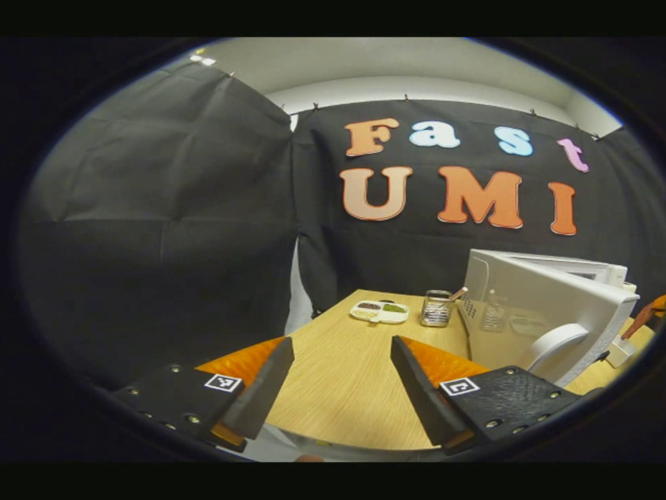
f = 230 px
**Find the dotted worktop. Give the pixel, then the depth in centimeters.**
I don't see the dotted worktop anywhere in the frame.

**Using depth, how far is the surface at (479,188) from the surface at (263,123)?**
111.1 centimetres

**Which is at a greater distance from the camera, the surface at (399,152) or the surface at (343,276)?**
the surface at (343,276)

